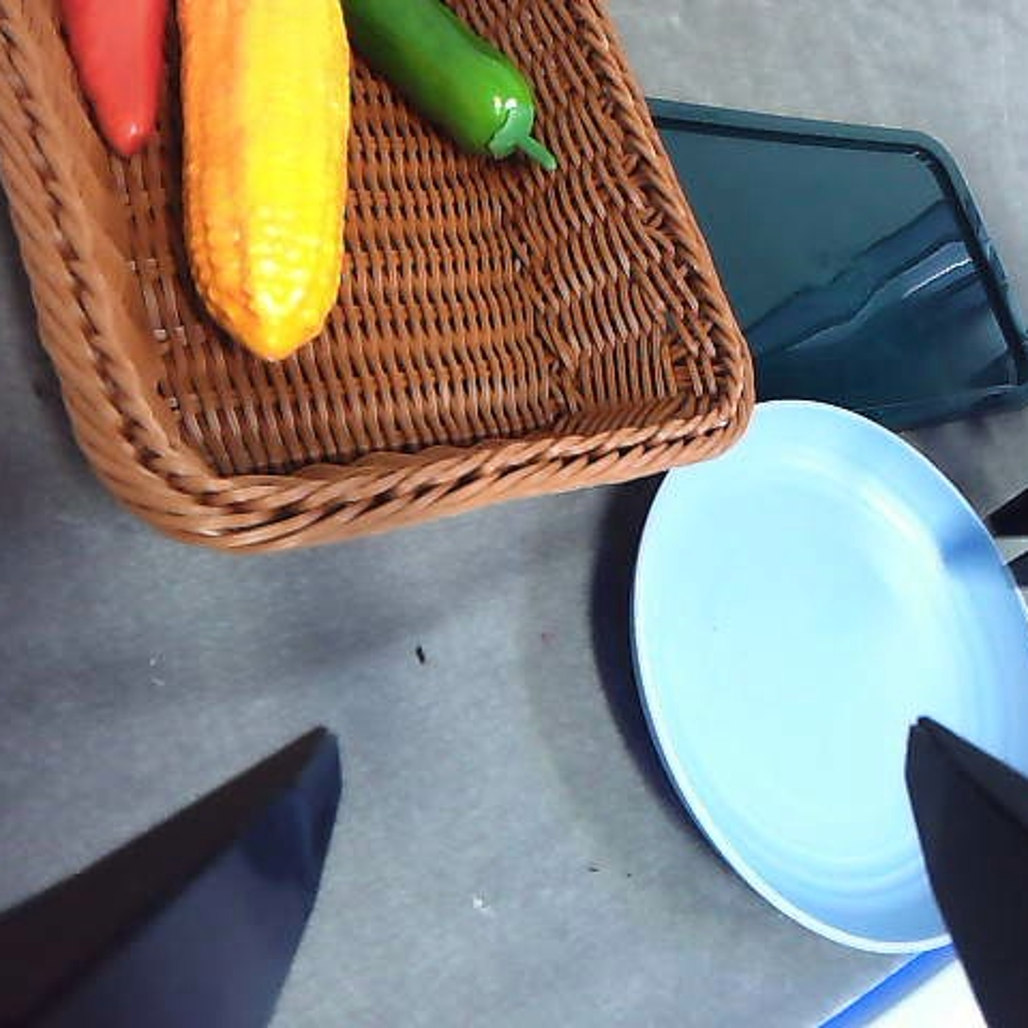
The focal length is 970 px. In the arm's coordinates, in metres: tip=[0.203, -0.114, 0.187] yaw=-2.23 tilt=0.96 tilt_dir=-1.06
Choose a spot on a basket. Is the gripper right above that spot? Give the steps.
Basket: pixel (440, 416)
Spot straight below the gripper: (316, 907)
Offset right in the image: about 0.013 m
Offset up in the image: about 0.147 m
Image right, in the arm's axes = (cos(yaw), sin(yaw)) = (cos(-2.23), sin(-2.23)) = (-0.612, -0.790)
Image up, in the arm's axes = (-sin(yaw), cos(yaw)) = (0.790, -0.612)
Move = offset right * image right + offset up * image up = 0.013 * (-0.612, -0.790) + 0.147 * (0.790, -0.612) = (0.108, -0.100) m
Goal = tip + move = (0.203, -0.114) + (0.108, -0.100) = (0.311, -0.214) m
Distance to move = sqrt(0.108^2 + (-0.100)^2) = 0.147 m
Lined up (within 0.02 m)? 0.147 >= 0.02, so no
